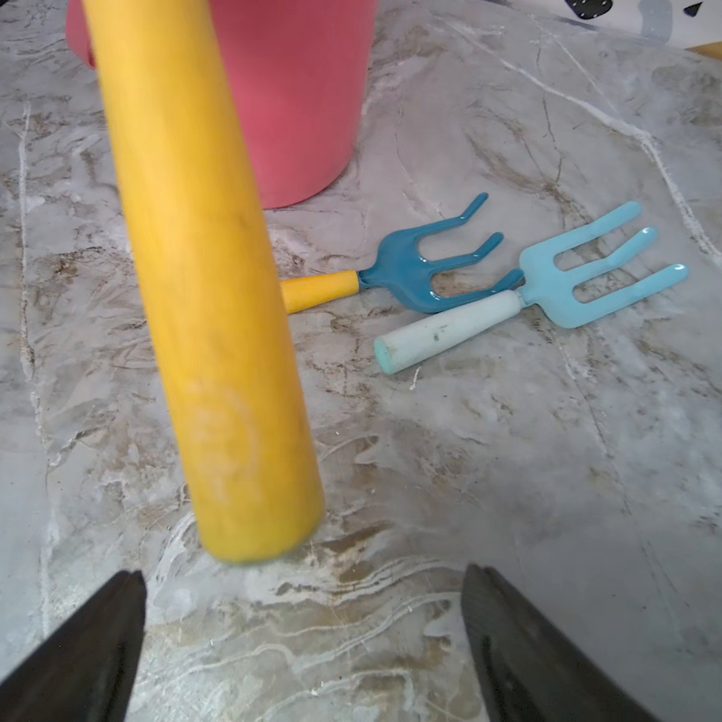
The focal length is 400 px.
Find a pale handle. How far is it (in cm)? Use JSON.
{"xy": [410, 344], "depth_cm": 26.5}
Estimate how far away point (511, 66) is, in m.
0.387
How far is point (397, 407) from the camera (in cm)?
27.3
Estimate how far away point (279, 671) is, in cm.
22.3
